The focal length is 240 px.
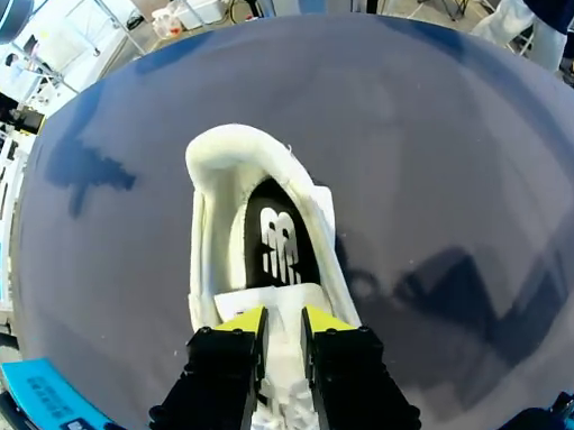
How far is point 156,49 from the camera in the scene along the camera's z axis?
31.2cm

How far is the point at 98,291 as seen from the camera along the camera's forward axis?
0.740 ft

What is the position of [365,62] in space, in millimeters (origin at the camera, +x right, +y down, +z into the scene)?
(93, -180, 227)

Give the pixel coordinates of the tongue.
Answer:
(270, 303)

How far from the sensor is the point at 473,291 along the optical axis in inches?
6.26

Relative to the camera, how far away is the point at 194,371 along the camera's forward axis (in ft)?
0.22

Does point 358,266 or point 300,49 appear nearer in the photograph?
point 358,266

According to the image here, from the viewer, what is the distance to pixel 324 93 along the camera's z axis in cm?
22.5

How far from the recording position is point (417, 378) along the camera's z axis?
151mm

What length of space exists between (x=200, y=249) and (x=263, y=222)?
0.178 feet

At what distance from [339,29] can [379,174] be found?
0.22 meters

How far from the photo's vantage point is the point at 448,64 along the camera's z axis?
210 millimetres

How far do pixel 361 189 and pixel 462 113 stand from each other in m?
0.16

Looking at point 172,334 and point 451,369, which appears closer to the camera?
point 451,369

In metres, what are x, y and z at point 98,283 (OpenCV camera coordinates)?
(-0.245, 0.089, 0.228)

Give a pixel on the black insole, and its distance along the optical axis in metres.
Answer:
(279,245), 0.163 metres

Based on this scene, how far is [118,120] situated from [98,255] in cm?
20.6

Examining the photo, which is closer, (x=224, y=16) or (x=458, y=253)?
(x=458, y=253)

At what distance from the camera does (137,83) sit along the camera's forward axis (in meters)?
0.29
